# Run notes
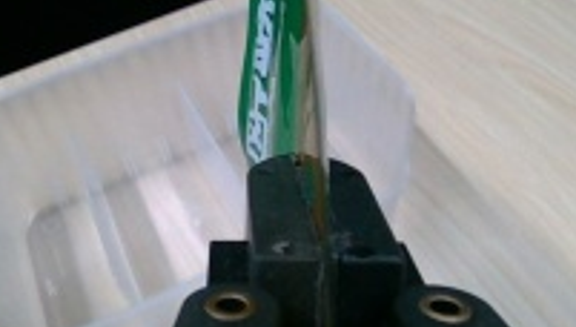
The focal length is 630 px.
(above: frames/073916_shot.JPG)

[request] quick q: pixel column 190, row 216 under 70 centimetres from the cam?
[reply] Yes.
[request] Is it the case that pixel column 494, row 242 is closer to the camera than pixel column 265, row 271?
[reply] No.
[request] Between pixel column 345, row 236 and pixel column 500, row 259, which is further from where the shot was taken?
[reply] Between pixel column 345, row 236 and pixel column 500, row 259, the one that lies farther from the camera is pixel column 500, row 259.
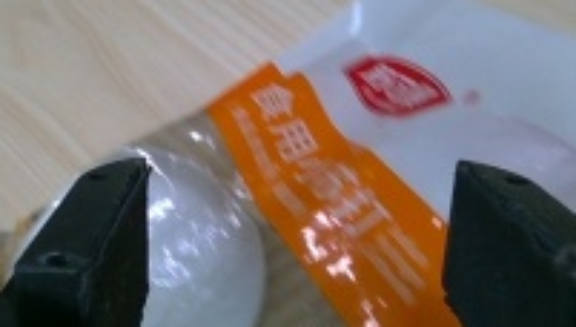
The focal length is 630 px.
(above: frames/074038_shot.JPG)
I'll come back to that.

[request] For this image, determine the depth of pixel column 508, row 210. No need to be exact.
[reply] Pixel column 508, row 210 sits 9 centimetres from the camera.
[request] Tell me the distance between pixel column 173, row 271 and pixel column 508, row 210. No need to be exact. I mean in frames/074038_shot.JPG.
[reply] distance from pixel column 173, row 271 to pixel column 508, row 210 is roughly 11 centimetres
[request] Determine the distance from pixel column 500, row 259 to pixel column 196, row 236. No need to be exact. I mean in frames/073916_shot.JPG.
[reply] The actual distance between pixel column 500, row 259 and pixel column 196, row 236 is close to 18 centimetres.
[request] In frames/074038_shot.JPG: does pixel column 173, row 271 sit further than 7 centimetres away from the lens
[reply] Yes.
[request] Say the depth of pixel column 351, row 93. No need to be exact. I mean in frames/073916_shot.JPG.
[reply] The distance between the camera and pixel column 351, row 93 comes out to 38 centimetres.
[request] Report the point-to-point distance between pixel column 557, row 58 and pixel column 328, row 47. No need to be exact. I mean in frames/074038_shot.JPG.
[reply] The real-world distance between pixel column 557, row 58 and pixel column 328, row 47 is approximately 9 centimetres.
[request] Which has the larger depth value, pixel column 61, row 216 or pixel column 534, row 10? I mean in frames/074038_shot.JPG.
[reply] In terms of distance to the camera, between pixel column 61, row 216 and pixel column 534, row 10 the larger belongs to pixel column 534, row 10.
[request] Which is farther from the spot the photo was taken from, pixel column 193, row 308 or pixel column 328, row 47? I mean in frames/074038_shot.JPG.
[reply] Ranking pixel column 193, row 308 and pixel column 328, row 47 by depth, the farther comes out as pixel column 328, row 47.
